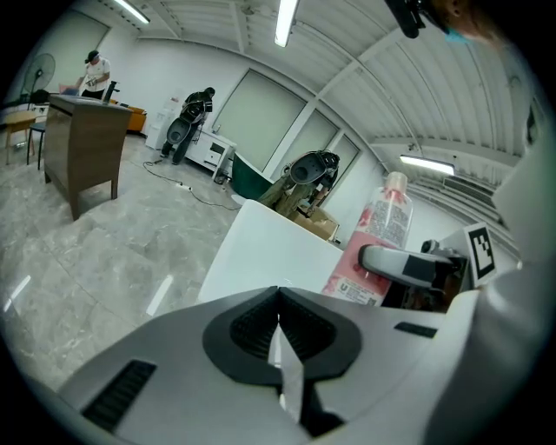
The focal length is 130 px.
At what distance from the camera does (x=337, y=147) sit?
303.6cm

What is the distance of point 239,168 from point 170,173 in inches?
47.62

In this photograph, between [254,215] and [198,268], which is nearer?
[254,215]

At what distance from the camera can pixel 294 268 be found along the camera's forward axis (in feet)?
1.636

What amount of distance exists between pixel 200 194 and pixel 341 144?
3527 mm

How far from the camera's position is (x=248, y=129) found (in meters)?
2.637

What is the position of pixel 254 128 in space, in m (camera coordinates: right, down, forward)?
(-0.534, -2.178, 2.647)

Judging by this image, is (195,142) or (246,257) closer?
(246,257)

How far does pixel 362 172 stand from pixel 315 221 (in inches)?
100.70

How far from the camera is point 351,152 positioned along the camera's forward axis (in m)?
3.123

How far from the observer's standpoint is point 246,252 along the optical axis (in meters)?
0.421

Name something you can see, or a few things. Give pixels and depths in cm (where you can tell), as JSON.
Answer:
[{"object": "pinkish cap", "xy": [396, 182]}, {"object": "bathtub", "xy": [261, 253], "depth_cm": 46.7}]

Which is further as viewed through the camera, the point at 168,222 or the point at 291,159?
the point at 291,159

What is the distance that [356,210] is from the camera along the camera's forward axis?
3.784 metres

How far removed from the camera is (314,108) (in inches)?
98.05

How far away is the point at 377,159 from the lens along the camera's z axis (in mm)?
3130

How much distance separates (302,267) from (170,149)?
3.221m

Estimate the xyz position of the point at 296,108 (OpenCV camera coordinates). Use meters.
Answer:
(0.443, -2.703, 2.526)
